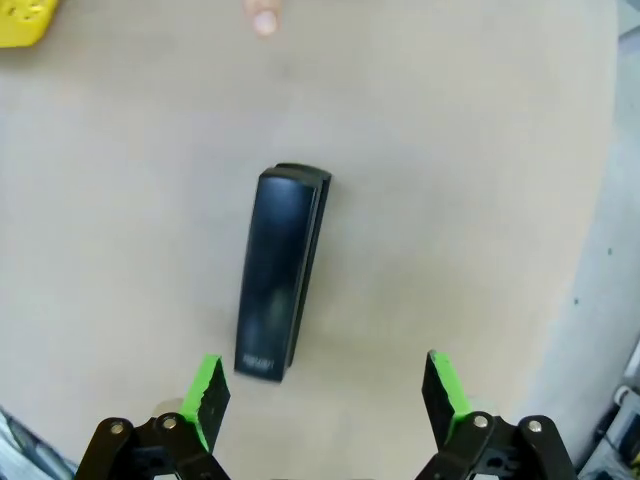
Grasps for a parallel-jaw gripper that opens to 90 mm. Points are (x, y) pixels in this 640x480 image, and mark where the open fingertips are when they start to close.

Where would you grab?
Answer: [[234, 267], [325, 287]]

